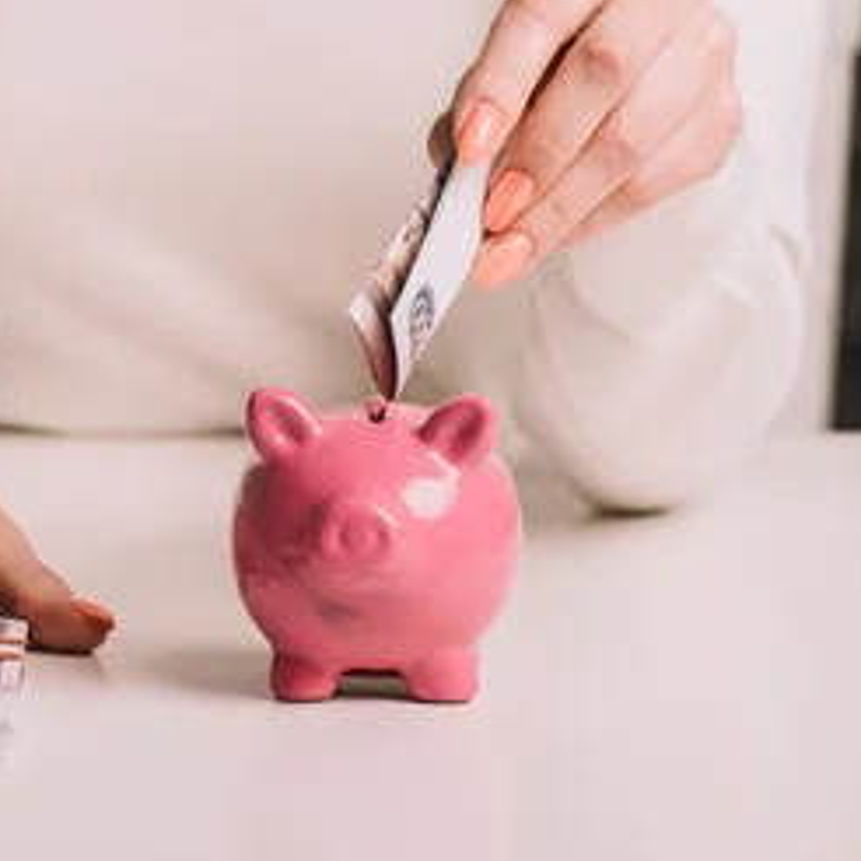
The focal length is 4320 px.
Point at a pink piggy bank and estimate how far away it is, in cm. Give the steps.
Position in the image: (376, 544)
Edge pixels: (365, 404), (411, 694)
Size in the image = √((411 − 365)² + (694 − 404)²) = 294 px
Physical size ≈ 6.6 cm
Depth = focal length × physical size ÷ size in the image = 4320 × 6.6 ÷ 294 = 97.0 cm
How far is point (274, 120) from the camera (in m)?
1.301
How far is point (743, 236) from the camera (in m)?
1.194
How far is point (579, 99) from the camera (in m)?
1.038
